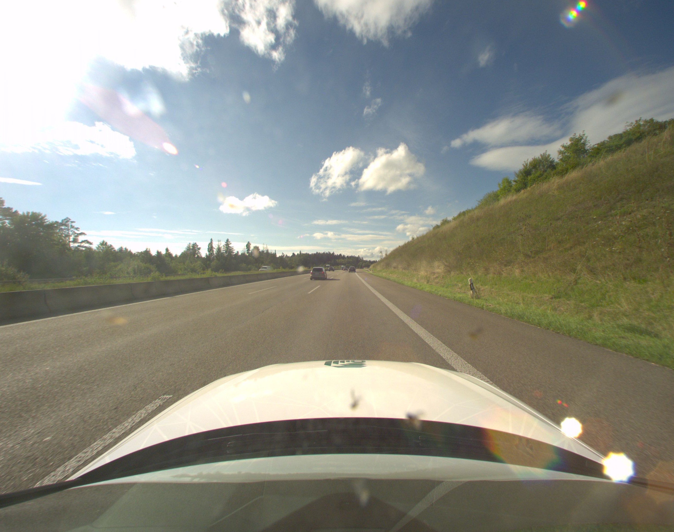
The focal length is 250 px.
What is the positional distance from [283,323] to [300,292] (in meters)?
8.29

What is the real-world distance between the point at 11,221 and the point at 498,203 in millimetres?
83826

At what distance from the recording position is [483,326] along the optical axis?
6.30 meters

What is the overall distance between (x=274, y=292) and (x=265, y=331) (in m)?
9.84

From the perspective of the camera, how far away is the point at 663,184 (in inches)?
434

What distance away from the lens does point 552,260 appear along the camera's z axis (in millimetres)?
10885

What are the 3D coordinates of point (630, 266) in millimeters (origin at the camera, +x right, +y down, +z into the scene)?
(9222, 76, 8039)

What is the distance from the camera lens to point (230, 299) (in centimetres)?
1206

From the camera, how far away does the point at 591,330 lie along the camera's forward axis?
5.23 meters

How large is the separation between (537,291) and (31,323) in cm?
1721

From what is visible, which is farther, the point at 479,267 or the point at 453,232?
the point at 453,232

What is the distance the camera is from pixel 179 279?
54.5ft

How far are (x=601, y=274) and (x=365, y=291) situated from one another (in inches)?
400

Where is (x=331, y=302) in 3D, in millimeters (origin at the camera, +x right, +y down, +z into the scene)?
(-418, 1590, 10657)

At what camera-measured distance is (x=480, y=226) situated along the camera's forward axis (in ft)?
89.3

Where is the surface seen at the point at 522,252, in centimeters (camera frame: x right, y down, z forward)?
(950, -62, 1322)

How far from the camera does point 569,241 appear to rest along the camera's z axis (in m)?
12.2

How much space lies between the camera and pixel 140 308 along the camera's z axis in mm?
9681

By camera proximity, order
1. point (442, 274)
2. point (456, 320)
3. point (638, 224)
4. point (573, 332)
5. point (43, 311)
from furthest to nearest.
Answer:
point (442, 274)
point (638, 224)
point (43, 311)
point (456, 320)
point (573, 332)

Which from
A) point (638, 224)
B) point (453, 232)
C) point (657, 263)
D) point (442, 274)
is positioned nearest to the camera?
point (657, 263)

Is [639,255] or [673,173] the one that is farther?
[673,173]

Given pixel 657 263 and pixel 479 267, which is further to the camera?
pixel 479 267

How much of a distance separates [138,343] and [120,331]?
5.23 feet
